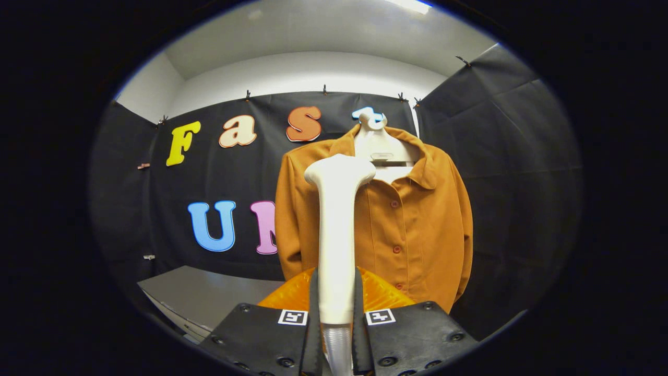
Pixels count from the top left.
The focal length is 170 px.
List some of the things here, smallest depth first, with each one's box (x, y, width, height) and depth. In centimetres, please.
- orange button-up shirt: [275, 124, 198, 189]; 30.4 cm
- white clothes hanger: [354, 109, 66, 75]; 33.7 cm
- blue letter U: [188, 201, 47, 51]; 71.4 cm
- orange letter S: [286, 107, 35, 35]; 89.7 cm

